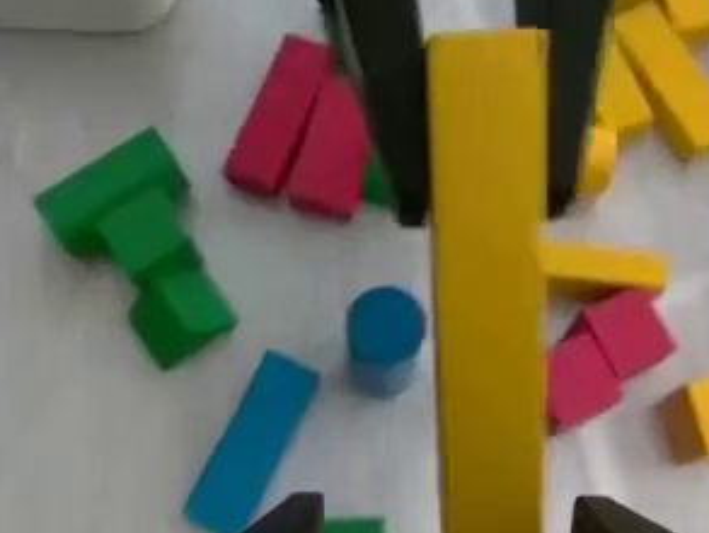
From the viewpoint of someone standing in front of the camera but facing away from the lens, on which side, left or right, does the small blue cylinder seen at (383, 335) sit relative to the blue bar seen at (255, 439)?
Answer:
Right.
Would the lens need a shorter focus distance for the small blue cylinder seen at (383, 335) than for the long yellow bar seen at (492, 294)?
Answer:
No.
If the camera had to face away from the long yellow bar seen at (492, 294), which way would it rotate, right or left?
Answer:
Left.
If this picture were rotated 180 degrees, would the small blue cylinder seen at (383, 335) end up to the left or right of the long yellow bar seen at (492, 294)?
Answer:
Right.
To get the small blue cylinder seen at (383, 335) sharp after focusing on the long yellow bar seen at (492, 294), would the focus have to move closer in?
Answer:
No.
